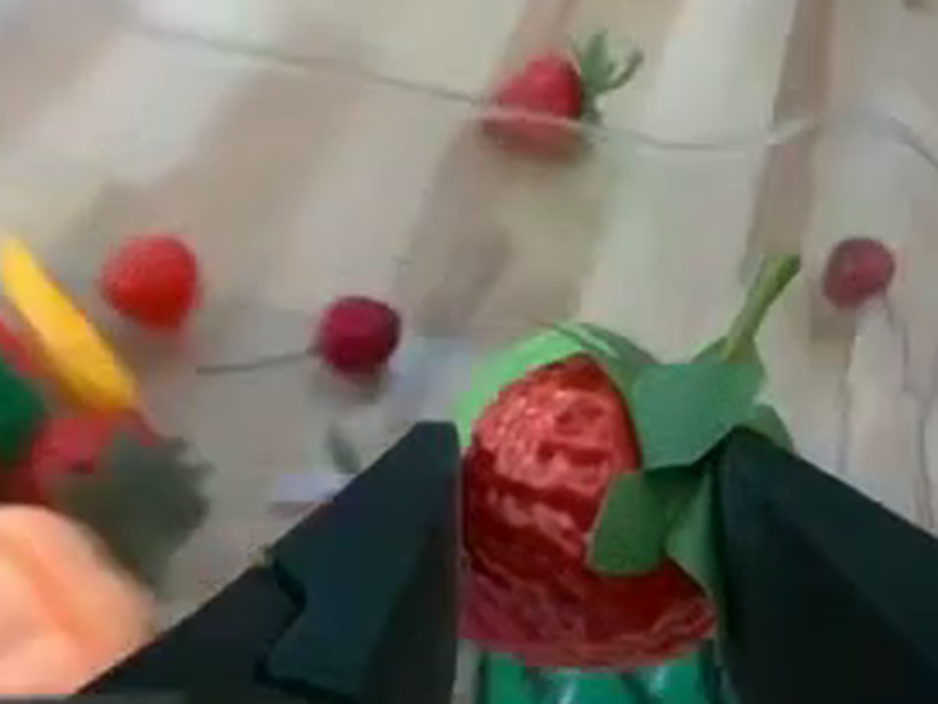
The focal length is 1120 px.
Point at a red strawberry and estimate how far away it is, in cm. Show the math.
Location: (558, 84)
Opposite edges: (517, 148), (599, 34)
Span in pixels = √((599 - 517)² + (148 - 34)²) = 140 px
Real span ≈ 4.7 cm
Depth = focal length × real span / span in pixels = 1120 × 4.7 / 140 = 37.6 cm
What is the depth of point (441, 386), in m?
0.311
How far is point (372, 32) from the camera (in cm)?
39.8
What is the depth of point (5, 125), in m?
0.340
